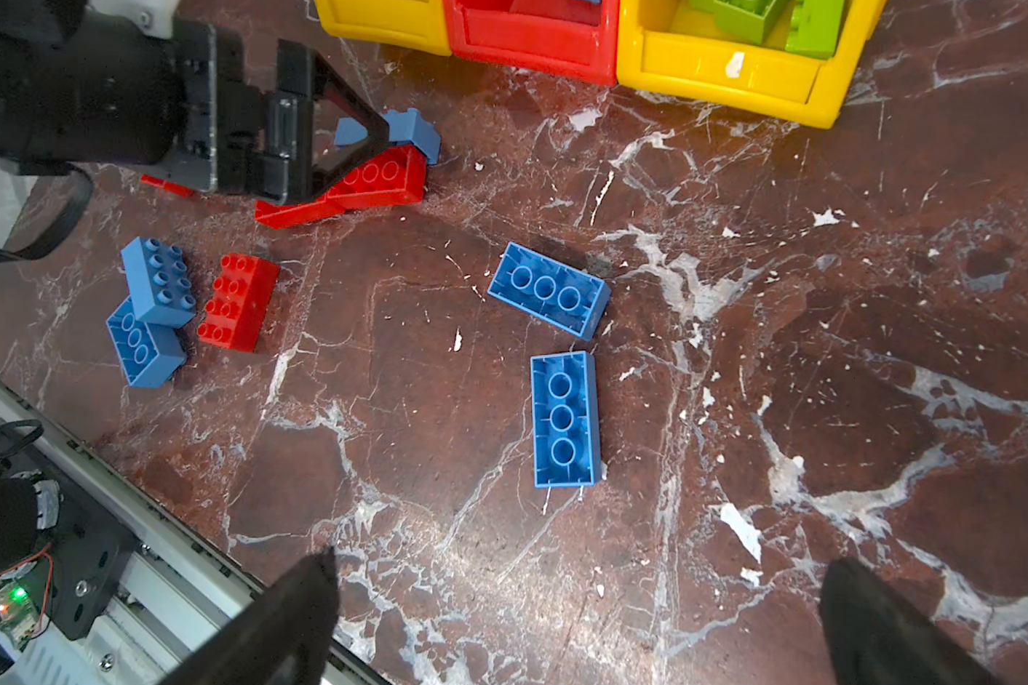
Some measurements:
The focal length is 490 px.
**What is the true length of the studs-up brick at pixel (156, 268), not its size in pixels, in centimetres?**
6.8 cm

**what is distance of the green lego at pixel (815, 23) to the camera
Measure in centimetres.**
25.6 cm

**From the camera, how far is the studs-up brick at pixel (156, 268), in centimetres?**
37.7 cm

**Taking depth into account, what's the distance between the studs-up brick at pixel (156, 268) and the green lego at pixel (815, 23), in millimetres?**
474 mm

